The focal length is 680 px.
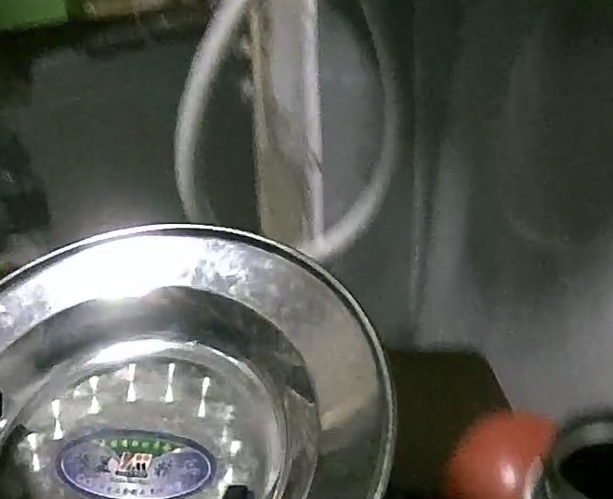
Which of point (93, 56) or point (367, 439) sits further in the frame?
point (93, 56)

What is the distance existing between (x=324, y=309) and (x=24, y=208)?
4.801 ft

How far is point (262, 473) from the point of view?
170mm

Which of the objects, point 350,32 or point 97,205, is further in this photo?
point 97,205

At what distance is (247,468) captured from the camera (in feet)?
0.564

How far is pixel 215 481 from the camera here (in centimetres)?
17.1

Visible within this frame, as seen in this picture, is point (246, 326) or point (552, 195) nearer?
point (246, 326)

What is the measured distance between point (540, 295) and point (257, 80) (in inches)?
15.27

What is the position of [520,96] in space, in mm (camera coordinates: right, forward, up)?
(113, 350, 84)

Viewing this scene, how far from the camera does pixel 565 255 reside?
30.8 centimetres

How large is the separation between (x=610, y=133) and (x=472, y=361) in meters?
0.194

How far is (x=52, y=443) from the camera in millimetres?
181

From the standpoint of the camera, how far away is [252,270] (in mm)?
198

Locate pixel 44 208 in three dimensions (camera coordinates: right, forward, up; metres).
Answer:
(-0.602, 1.510, 0.105)

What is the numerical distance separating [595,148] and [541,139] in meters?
0.062

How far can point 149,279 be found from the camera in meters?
0.204

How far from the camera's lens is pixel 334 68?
0.596m

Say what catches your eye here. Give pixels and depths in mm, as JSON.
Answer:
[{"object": "red ball", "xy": [493, 463], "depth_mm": 246}, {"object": "white hose", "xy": [189, 113], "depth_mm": 488}, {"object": "steel plate", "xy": [154, 439], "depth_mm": 182}]
